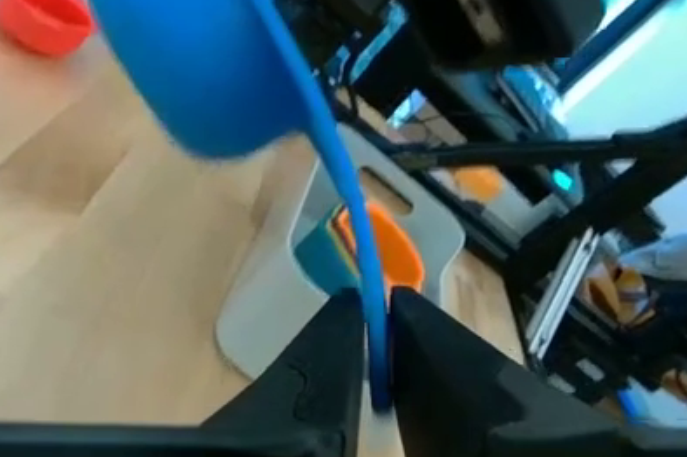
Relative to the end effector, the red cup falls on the left.
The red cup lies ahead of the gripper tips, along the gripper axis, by 31.0cm.
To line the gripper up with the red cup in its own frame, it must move 5.1cm up.
